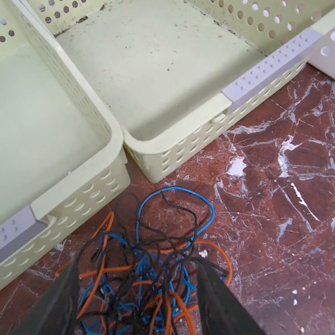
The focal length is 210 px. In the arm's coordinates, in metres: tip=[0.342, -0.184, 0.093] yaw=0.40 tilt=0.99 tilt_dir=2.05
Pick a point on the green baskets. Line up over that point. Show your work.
Green baskets: pixel (114, 139)
Going straight down, the gripper lands at: (152, 277)
Gap right in the picture ≈ -0.013 m
Gap up in the picture ≈ 0.064 m
Picture right, in the arm's axes = (cos(yaw), sin(yaw)) = (cos(0.40), sin(0.40)) = (0.921, 0.389)
Picture up, in the arm's axes = (-sin(yaw), cos(yaw)) = (-0.389, 0.921)
Move = gap right * picture right + gap up * picture up = -0.013 * (0.921, 0.389) + 0.064 * (-0.389, 0.921) = (-0.037, 0.054) m
Target = tip + move = (0.342, -0.184) + (-0.037, 0.054) = (0.305, -0.130) m
Length of the move = sqrt((-0.037)^2 + 0.054^2) = 0.065 m
Lined up to begin with (within 0.02 m)? 0.065 >= 0.02, so no
